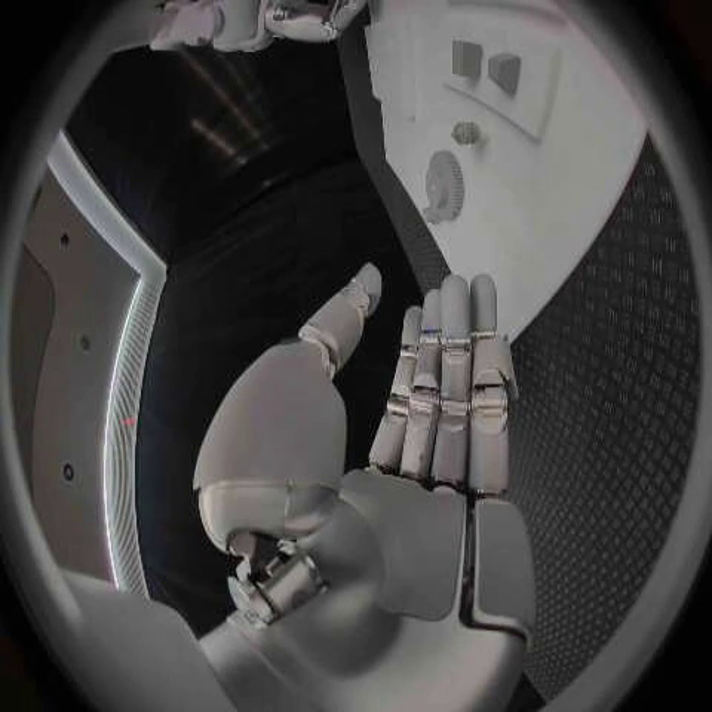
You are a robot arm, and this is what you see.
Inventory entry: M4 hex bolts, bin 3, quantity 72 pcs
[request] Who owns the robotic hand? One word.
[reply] Unknown
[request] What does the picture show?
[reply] A grey robotic hand with its fingers extended is seen through a round fisheye view, near a white table holding a few small grey parts.
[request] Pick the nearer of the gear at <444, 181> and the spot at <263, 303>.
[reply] the gear at <444, 181>
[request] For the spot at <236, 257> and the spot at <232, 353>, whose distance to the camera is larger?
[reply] the spot at <236, 257>
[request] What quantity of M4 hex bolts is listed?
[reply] 72 pcs
